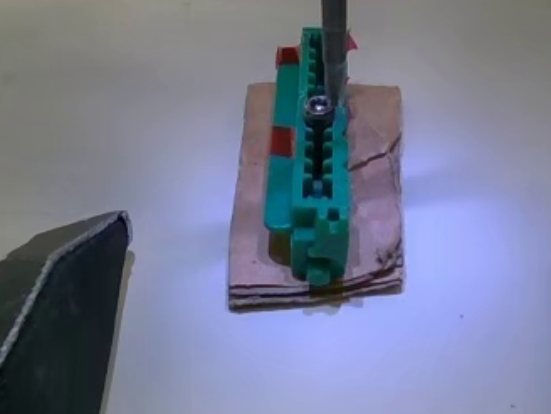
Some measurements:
How far off is the small green block at (x=320, y=177) from whoever took this picture? In cm, please. Tell me briefly.
Roughly 9.8 centimeters.
In three-dimensional space, how far apart are the point at (x=541, y=256) and the small green block at (x=320, y=177)? In cm, please. Answer in a sentence.
That's roughly 3.8 centimeters.
Kindly provide the distance between the point at (x=252, y=244) and the point at (x=19, y=349). In cm, please. Tell me briefly.
About 4.7 centimeters, straight-line.
What distance separates the point at (x=252, y=244) from the camera? In cm, please. Tell me briefly.
About 10.7 centimeters from the camera.
The point at (x=242, y=47) and the point at (x=414, y=212): distance? In cm, please. Answer in a sentence.
It's about 5.8 centimeters.
What is the distance between the point at (x=251, y=377) and the point at (x=419, y=84), measured point to point? In cm, please. Tell me briefly.
~7.0 centimeters
Check whether the distance from the camera to the point at (x=242, y=47) exceeds 22 centimeters. Return a boolean.
False
